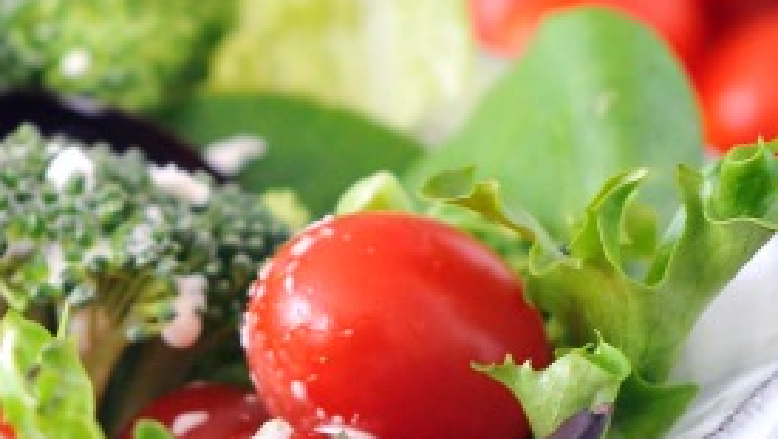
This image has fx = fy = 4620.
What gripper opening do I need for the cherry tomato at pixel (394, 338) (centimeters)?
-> 2.0 centimeters
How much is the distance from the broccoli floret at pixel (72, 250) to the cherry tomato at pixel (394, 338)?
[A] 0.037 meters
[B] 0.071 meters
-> [A] 0.037 meters
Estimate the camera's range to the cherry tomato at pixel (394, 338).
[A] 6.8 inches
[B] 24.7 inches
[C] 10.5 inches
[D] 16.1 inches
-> [D] 16.1 inches
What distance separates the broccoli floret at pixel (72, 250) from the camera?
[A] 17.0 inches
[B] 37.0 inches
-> [A] 17.0 inches
